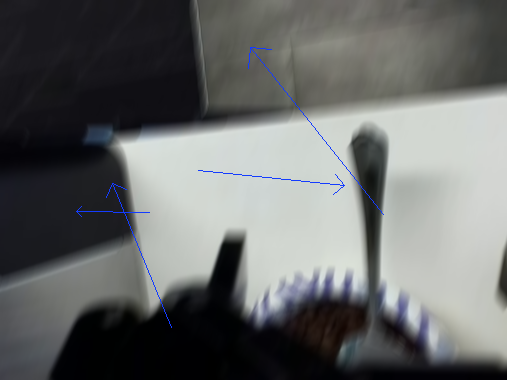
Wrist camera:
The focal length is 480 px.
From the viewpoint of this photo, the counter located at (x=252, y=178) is 33cm away.
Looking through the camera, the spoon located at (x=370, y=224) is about 23cm away.
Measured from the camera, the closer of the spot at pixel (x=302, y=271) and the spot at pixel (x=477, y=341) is the spot at pixel (x=477, y=341).
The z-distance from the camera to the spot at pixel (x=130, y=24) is 146cm.
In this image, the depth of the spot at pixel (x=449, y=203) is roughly 27cm.
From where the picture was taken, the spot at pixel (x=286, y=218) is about 32cm away.
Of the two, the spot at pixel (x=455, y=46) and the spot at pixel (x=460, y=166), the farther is the spot at pixel (x=455, y=46).
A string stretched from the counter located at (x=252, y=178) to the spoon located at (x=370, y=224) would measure 12cm.
